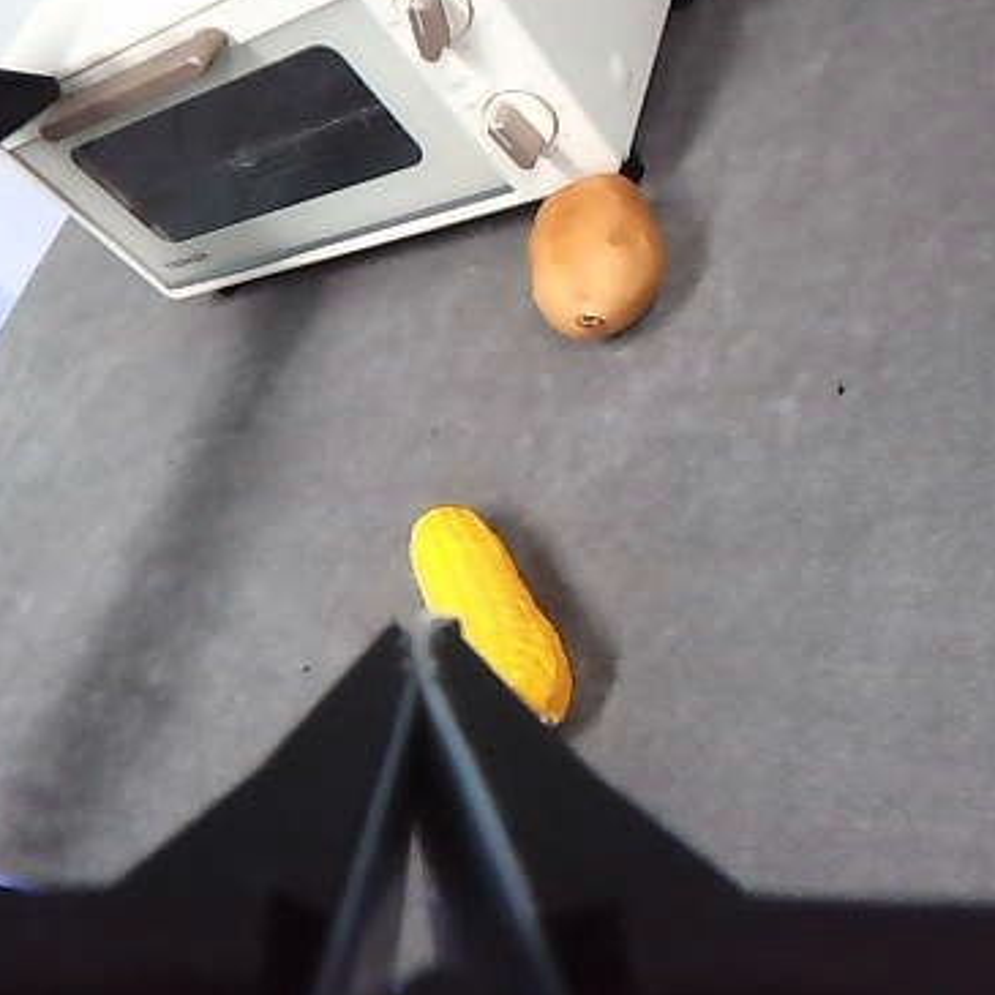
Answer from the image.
fingertip approach distance the yellow corn cob = 34.0cm
the yellow corn cob side-to-side offset relative to the gripper = 1.6cm right
